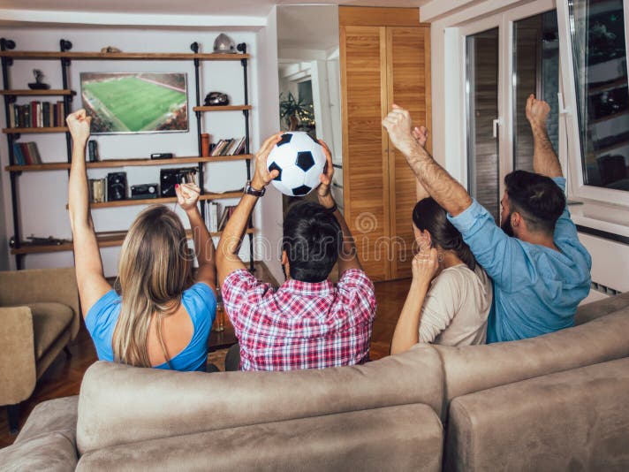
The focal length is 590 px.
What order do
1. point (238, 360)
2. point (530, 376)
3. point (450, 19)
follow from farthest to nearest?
point (450, 19) > point (238, 360) > point (530, 376)

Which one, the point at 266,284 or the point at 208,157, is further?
the point at 208,157

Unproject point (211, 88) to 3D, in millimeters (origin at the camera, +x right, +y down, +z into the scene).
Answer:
(-977, -1396, 5623)

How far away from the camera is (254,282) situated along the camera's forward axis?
5.32 feet

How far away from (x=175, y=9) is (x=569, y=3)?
3.03 metres

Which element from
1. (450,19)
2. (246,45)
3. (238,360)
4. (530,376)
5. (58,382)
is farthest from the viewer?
(246,45)

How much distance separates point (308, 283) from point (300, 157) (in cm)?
100

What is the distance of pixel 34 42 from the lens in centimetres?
504

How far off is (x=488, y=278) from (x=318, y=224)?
628mm

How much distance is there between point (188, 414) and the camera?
4.25ft

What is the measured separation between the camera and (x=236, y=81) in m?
5.68

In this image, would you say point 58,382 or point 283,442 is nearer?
point 283,442

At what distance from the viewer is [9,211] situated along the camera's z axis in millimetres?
5207

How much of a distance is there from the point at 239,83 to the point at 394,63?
1.55 m

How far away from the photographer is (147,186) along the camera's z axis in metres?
5.40

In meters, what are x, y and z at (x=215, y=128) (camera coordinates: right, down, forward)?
(-0.95, -1.03, 5.71)

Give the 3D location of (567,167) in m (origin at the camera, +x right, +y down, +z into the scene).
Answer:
(1.44, -0.39, 3.38)

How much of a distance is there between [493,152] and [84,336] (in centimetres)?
333

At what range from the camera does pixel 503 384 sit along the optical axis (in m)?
1.47

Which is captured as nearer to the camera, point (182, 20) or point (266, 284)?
point (266, 284)

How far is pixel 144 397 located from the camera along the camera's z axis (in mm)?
1295

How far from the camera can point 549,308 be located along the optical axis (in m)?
1.81

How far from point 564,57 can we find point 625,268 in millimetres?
1219
